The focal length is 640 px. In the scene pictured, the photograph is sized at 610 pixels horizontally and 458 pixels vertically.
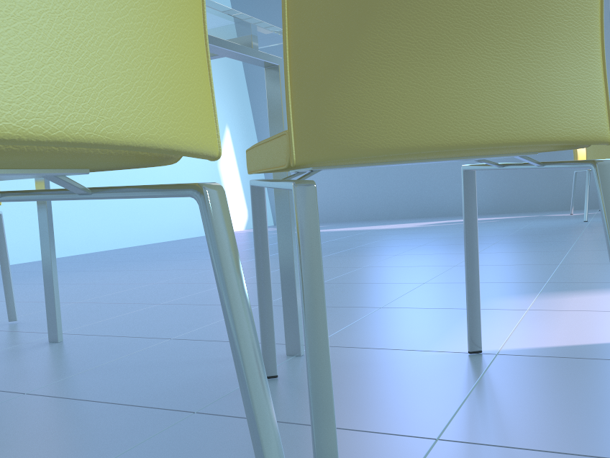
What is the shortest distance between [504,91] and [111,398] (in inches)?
29.5

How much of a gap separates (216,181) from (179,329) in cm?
421

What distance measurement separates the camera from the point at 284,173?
117 cm

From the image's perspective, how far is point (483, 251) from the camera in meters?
2.69

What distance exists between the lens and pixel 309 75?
2.10 ft

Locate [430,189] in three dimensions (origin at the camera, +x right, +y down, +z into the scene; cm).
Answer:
(112, -35, 567)

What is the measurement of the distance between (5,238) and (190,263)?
1426mm

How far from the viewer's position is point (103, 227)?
14.8 feet

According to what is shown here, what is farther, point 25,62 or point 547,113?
point 547,113

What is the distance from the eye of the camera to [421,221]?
5194 mm

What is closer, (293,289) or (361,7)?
(361,7)

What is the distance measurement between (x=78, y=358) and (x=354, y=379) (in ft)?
1.99

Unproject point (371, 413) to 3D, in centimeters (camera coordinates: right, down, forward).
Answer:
(9, 25, 86)

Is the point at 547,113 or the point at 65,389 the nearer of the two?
the point at 547,113

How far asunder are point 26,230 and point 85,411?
3.33 meters

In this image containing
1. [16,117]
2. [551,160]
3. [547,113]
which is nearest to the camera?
[16,117]

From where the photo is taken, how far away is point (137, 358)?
49.8 inches

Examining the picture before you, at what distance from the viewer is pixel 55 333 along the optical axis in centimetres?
148

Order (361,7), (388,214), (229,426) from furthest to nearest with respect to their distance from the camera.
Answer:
(388,214), (229,426), (361,7)

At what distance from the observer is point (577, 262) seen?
216 centimetres

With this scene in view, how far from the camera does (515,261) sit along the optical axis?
2.29 m

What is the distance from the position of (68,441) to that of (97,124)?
0.65m

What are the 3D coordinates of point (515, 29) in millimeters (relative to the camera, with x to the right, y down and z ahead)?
(219, -208, 659)
